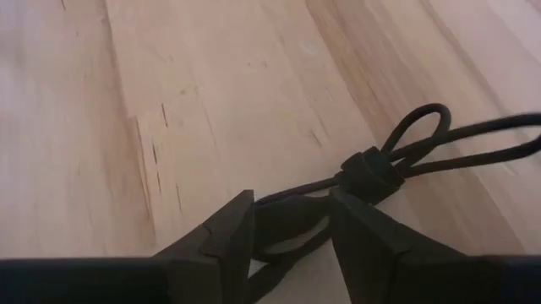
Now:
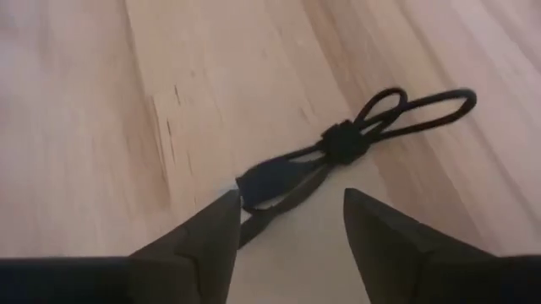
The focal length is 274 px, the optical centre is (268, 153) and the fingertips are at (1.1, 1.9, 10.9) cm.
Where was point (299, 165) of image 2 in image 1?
[316, 200]
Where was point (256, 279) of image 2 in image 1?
out of view
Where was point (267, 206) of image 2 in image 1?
[281, 251]
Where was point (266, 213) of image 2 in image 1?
[281, 262]
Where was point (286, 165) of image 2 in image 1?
[301, 199]
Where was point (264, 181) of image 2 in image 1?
[275, 218]
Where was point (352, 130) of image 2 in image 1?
[379, 160]
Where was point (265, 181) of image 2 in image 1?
[276, 219]
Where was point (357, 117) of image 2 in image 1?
[385, 144]
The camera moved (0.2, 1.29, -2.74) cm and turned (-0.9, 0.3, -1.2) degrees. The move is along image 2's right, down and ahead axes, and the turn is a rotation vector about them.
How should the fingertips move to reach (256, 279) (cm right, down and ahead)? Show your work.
Match in image 1: out of view, so can't triangulate
Depth by eye ≈ 13.4 cm
Right of the camera = (x − centre x) × depth ÷ focal length = (256 − 268) × 13.4 ÷ 274 = -0.6 cm
Down from the camera = (y − centre y) × depth ÷ focal length = (279 − 153) × 13.4 ÷ 274 = 6.2 cm
From the fingertips = (right, down, depth) − fingertips = (-0.6, 6.2, 13.4) − (1.1, 1.9, 10.9) = (-1.7, 4.3, 2.5) cm
Between the fingers? no
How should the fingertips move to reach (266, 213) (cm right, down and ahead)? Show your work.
Match in image 1: (281, 262)
Lens distortion: small
With the camera's turn undone = (281, 262) rotated by (0.9, -0.3, 1.2) degrees = (277, 257)
Disparity in y = 257 − 213 = 44 px
Pixels from centre = 257 − 153 = 104 px
Depth = (focal length × move down − pixels from centre × move ahead) ÷ disparity = (274 × 1.29 − 104 × (-2.74)) ÷ 44 = (353.46 − (-284.96)) ÷ 44 = 638.42 ÷ 44 = 14.5 cm
Right of the camera = (x − centre x) × depth ÷ focal length = (266 − 268) × 14.5 ÷ 274 = -0.1 cm
Down from the camera = (y − centre y) × depth ÷ focal length = (213 − 153) × 14.5 ÷ 274 = 3.2 cm
From the fingertips = (right, down, depth) − fingertips = (-0.1, 3.2, 14.5) − (1.1, 1.9, 10.9) = (-1.2, 1.3, 3.6) cm
Between the fingers? no
